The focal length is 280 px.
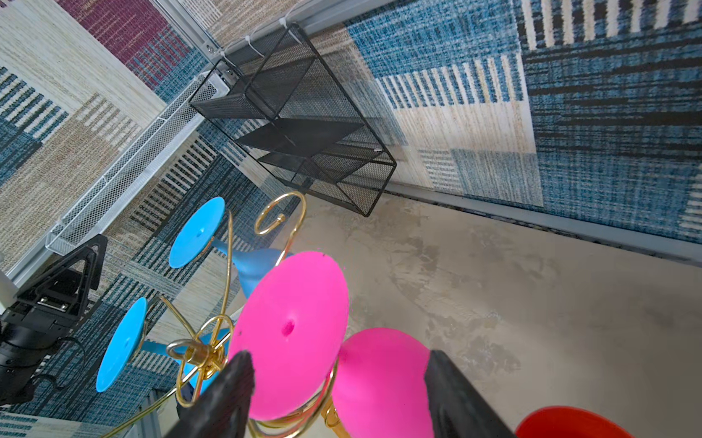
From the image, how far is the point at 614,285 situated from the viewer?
36.5 centimetres

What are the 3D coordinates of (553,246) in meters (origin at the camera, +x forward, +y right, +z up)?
(0.423, 0.291, -0.036)

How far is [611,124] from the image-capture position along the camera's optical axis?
31.5 centimetres

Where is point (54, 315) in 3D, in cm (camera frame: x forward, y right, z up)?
(32.6, -35.4, -10.7)

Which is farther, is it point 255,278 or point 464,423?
point 255,278

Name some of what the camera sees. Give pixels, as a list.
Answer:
- pink glass (290, 330)

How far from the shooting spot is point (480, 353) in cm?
40.2

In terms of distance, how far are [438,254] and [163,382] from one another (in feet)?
2.67

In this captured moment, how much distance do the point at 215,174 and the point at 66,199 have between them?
299 mm

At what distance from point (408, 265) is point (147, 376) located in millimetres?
759

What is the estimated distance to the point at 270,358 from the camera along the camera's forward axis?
14.0 centimetres

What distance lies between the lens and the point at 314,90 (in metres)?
0.58

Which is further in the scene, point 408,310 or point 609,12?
point 408,310

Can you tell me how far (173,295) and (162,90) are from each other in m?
0.48

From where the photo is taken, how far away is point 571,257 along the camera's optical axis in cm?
40.4

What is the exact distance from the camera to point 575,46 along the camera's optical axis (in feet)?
0.90

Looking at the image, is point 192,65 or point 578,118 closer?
point 578,118

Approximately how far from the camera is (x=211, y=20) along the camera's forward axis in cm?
56.9
